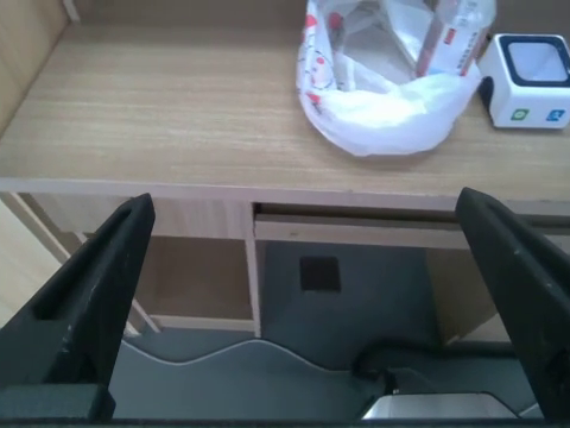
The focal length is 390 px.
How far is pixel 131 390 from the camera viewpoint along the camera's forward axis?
38.28 inches

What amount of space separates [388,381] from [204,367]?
47.7cm

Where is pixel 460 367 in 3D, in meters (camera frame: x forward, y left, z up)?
(1.052, -0.460, -0.406)

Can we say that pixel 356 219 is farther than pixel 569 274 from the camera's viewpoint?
Yes

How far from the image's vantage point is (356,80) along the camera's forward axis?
56.3 centimetres

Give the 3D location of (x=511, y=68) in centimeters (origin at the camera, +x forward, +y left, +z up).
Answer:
(50.4, -27.9, 18.0)

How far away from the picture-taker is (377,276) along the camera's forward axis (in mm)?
1189

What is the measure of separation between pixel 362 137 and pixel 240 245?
0.688 metres

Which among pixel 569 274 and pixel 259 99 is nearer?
pixel 569 274

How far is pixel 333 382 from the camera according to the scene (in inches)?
39.86

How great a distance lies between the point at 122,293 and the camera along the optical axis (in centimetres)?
10.3

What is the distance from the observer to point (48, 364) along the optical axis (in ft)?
0.224

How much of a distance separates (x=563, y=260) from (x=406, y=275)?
1.154m

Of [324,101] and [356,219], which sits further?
[356,219]

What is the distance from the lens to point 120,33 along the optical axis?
1.998 ft

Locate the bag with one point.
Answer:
(386, 82)

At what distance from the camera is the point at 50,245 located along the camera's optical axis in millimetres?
609

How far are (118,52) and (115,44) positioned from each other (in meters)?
0.023
